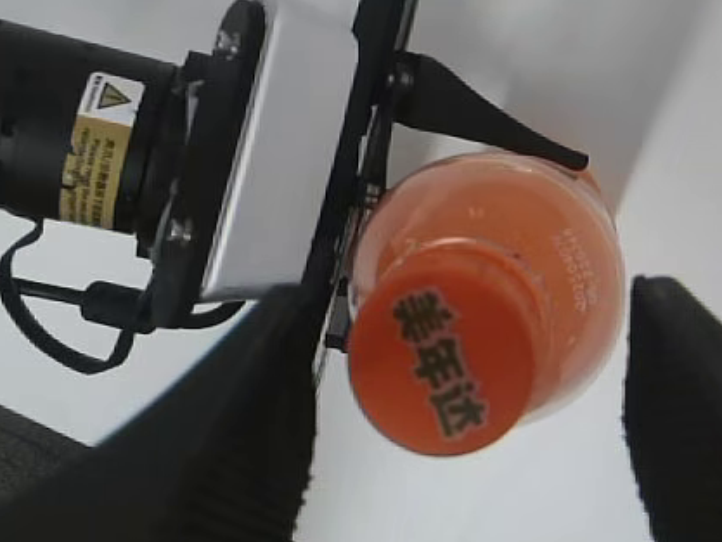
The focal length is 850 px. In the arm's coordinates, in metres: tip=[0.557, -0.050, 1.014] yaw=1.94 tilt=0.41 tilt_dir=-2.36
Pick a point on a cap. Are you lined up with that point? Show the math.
Cap: at (445, 374)
Spot straight below the gripper: (475, 341)
Offset right in the image ≈ -0.005 m
Offset up in the image ≈ -0.005 m
Image right, in the arm's axes = (cos(yaw), sin(yaw)) = (cos(1.94), sin(1.94)) = (-0.361, 0.933)
Image up, in the arm's axes = (-sin(yaw), cos(yaw)) = (-0.933, -0.361)
Move = offset right × image right + offset up × image up = -0.005 × (-0.361, 0.933) + (-0.005) × (-0.933, -0.361) = (0.006, -0.003) m
New position = tip + move = (0.557, -0.050) + (0.006, -0.003) = (0.563, -0.053) m
Distance to move = √(0.006² + (-0.003)²) = 0.007 m
Lined up (within 0.02 m)? 0.007 < 0.02, so yes
